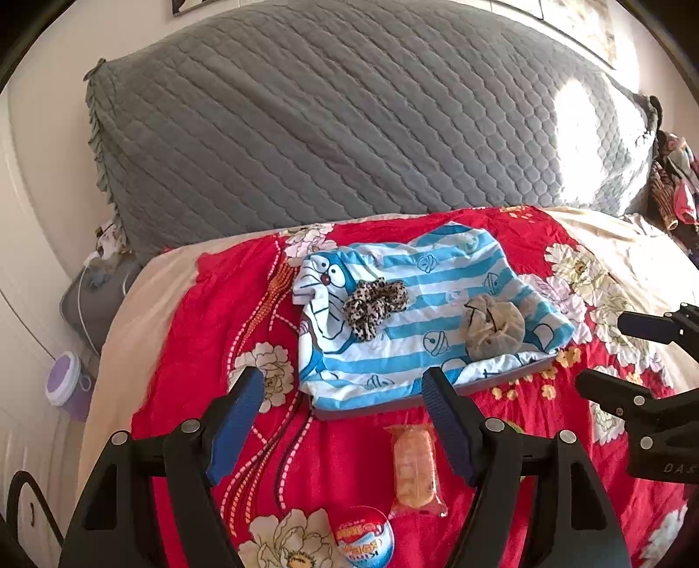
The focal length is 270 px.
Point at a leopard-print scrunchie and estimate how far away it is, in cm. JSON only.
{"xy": [374, 305], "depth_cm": 34.6}
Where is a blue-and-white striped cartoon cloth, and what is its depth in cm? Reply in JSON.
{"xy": [437, 279], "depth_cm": 41.1}
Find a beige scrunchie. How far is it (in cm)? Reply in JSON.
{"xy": [494, 325], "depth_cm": 29.3}
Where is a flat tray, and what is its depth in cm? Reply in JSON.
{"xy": [393, 404], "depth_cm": 27.2}
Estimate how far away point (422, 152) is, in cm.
53.7
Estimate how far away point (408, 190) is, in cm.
58.8
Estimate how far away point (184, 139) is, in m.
0.444
